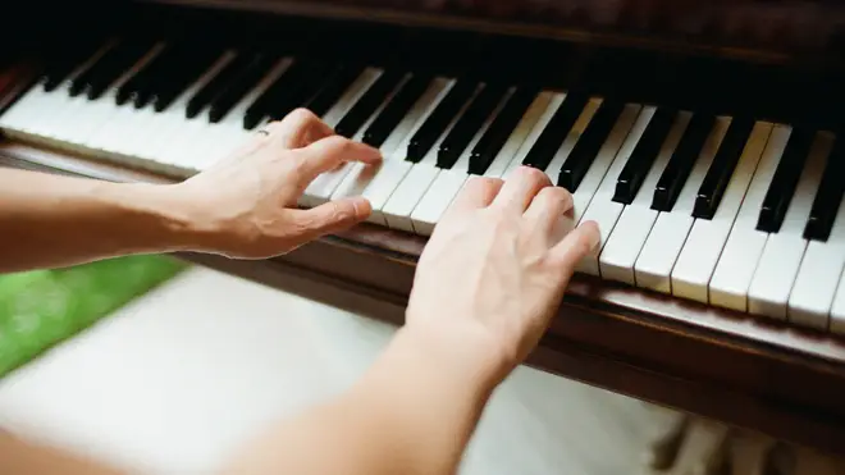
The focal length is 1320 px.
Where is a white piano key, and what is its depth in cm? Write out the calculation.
Pixel: (788, 240)
Endpoints: (762, 314), (826, 132)
Apparent size = √((826 - 762)² + (314 - 132)²) = 193 px
Physical size ≈ 11.2 cm
Depth = focal length · physical size / apparent size = 1320 · 11.2 / 193 = 76.6 cm
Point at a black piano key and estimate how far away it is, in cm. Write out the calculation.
Pixel: (785, 181)
Endpoints: (764, 231), (804, 129)
Apparent size = √((804 - 764)² + (231 - 129)²) = 110 px
Physical size ≈ 6.7 cm
Depth = focal length · physical size / apparent size = 1320 · 6.7 / 110 = 80.4 cm
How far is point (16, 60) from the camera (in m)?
1.205
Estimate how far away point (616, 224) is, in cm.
81.9
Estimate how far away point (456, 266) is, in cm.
78.6
